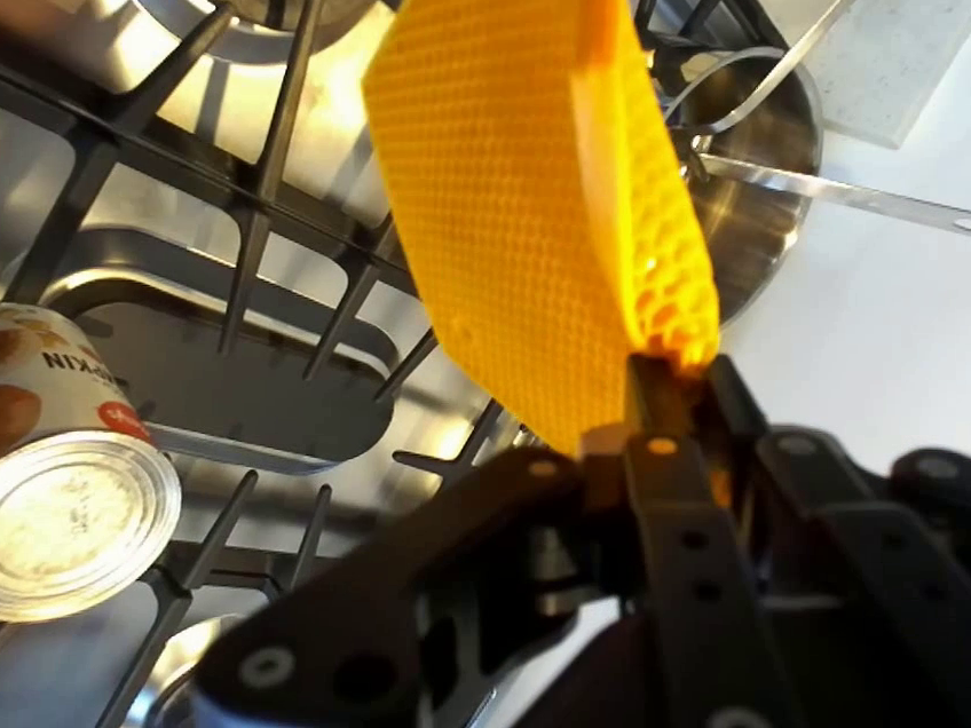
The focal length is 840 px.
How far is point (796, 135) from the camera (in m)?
0.671
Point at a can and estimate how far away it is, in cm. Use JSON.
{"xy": [40, 472], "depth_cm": 27.2}
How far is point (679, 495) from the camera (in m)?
0.108
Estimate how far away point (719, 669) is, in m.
0.075
